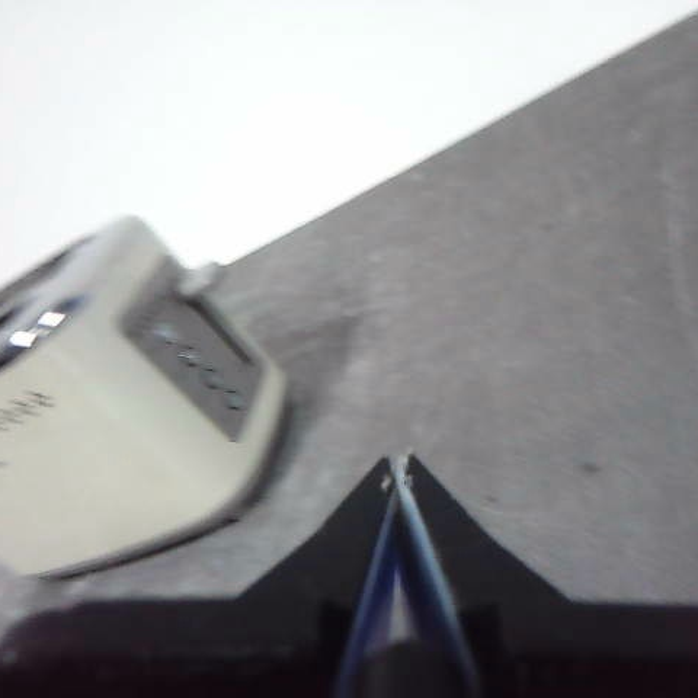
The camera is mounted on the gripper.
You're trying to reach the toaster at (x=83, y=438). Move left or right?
Easy: left.

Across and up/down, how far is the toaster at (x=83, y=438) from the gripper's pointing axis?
It's 18.4 cm to the left and 11.7 cm down in the gripper's frame.

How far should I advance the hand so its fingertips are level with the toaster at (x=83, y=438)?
23.5 cm from the fingertips.

